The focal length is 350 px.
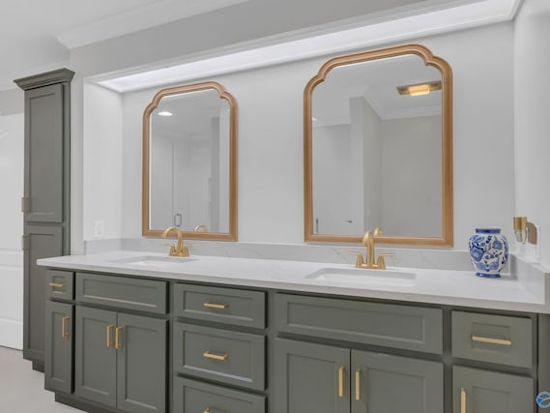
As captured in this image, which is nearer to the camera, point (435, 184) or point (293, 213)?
point (435, 184)

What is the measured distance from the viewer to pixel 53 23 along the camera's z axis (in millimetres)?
2526

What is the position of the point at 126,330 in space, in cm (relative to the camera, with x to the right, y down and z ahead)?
(-85, 71, 203)

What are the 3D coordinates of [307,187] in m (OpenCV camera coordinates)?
(0.21, -0.12, 2.23)

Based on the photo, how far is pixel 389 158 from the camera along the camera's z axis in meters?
2.00

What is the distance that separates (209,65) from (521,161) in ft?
6.51

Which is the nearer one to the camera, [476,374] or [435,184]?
[476,374]

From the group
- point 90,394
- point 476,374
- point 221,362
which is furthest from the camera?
point 90,394

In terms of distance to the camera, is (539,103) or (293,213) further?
(293,213)

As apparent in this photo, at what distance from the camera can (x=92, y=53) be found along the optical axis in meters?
2.64

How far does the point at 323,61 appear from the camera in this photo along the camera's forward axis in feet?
7.24

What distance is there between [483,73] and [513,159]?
19.0 inches

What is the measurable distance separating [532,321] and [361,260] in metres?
0.86

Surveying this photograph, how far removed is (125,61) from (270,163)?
125 centimetres

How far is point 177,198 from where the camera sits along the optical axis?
2.72 m

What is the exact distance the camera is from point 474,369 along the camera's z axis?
4.14 feet

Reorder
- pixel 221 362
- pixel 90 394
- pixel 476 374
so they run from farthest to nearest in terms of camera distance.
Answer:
pixel 90 394
pixel 221 362
pixel 476 374

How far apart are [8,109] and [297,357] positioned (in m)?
3.84

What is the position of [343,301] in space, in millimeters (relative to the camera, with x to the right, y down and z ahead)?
(293, 404, 1488)

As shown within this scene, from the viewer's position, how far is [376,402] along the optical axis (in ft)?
4.64

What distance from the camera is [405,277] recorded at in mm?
1783

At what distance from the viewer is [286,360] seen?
1.58 meters

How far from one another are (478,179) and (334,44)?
113 cm
